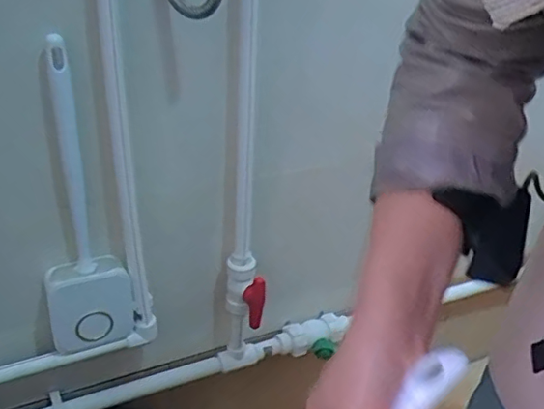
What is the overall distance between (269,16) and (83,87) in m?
0.231

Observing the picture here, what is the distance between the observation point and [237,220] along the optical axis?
29.69 inches

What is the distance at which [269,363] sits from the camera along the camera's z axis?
0.909m

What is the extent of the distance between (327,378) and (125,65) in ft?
1.350

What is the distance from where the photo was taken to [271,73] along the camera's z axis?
0.710m

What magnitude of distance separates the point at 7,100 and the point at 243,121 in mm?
338

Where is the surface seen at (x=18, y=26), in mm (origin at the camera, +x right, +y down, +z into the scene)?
(-272, -191, 599)

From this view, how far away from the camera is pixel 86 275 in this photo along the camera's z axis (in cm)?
67.3

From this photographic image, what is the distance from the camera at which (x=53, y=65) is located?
1.864 ft

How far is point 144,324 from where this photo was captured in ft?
2.428

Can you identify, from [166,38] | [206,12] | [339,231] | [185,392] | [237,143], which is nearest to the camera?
[206,12]

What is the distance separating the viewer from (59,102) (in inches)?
24.04

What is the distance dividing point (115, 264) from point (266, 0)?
1.212ft

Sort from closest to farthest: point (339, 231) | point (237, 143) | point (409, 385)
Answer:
point (409, 385), point (237, 143), point (339, 231)

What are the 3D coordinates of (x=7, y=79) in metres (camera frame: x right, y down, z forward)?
(-0.337, -0.159, 0.709)

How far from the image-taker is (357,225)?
0.992 metres

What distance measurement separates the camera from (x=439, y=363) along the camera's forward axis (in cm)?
35.1

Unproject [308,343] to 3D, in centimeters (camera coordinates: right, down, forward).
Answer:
(6.0, 22.6, 90.2)

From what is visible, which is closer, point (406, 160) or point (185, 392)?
point (406, 160)

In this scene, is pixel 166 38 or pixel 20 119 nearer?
pixel 166 38

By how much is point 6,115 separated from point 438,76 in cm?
65.6

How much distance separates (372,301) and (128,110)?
0.392 meters

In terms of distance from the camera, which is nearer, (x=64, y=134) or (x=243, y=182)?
(x=64, y=134)
